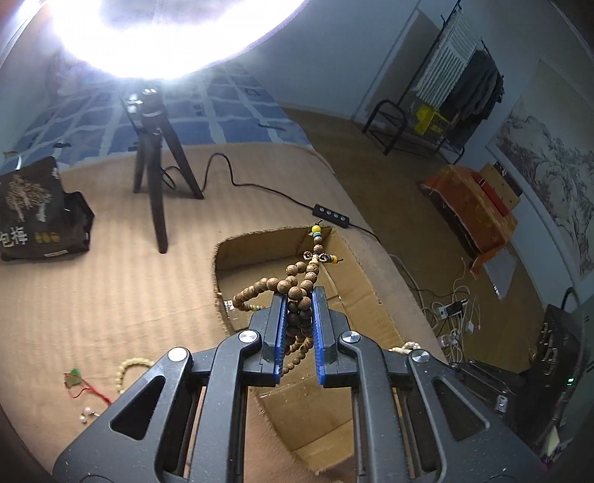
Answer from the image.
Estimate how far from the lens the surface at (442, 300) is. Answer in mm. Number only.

867

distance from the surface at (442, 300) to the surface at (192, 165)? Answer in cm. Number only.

107.8

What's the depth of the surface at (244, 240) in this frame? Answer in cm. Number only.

25.6

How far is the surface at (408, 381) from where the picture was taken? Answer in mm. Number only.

60

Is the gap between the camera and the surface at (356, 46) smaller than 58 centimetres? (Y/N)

N

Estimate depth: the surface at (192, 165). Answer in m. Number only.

0.387

